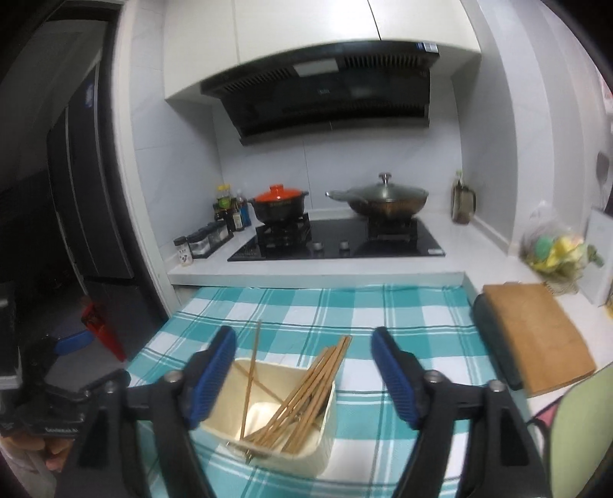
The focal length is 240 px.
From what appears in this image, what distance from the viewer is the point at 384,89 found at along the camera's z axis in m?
0.69

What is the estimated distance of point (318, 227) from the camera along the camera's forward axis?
40.16 inches

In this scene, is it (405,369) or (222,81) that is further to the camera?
(222,81)

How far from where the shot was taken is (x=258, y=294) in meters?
0.70

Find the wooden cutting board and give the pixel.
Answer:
(536, 337)

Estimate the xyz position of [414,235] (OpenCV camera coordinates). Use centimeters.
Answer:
(39.9, -10.7, 76.7)

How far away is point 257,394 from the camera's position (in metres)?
0.33

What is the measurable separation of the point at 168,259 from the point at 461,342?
990mm

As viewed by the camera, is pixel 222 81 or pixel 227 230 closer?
pixel 222 81

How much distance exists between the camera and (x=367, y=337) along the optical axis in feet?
1.58

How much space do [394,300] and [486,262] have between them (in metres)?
0.34

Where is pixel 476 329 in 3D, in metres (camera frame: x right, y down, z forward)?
(0.401, 0.149, 0.422)

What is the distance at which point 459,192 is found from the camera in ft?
2.74

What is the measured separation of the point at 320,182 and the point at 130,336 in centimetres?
142.2

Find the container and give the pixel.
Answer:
(266, 416)

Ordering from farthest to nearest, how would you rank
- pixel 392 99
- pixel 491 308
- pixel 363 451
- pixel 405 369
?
pixel 392 99 → pixel 491 308 → pixel 363 451 → pixel 405 369

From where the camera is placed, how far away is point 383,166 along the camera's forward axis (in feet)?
3.26

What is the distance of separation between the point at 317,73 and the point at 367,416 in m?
1.05

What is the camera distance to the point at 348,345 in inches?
10.69
